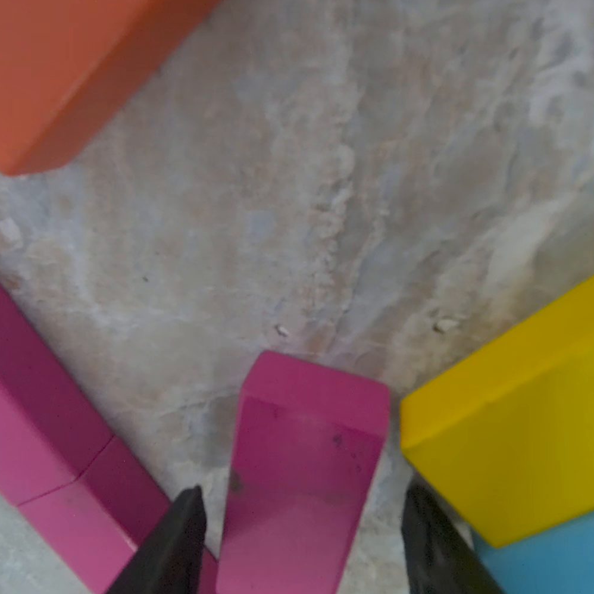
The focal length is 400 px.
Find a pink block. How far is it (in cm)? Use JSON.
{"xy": [313, 412], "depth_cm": 7.7}
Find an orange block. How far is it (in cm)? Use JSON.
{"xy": [36, 20], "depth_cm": 6.1}
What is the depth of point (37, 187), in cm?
8.8
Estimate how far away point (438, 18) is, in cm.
6.3
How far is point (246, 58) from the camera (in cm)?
7.0
